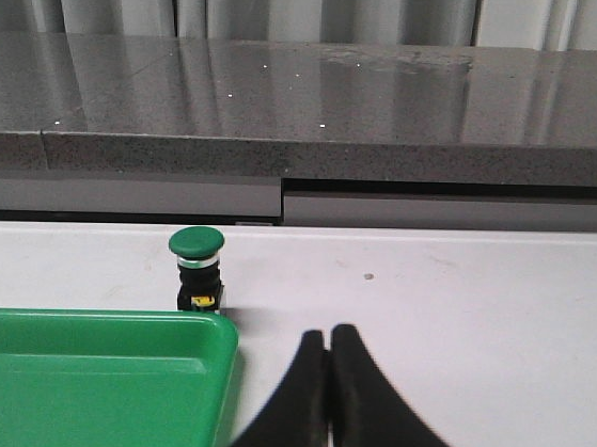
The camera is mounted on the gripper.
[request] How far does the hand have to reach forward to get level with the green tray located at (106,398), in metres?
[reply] 0.181 metres
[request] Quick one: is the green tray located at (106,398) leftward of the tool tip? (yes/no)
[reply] yes
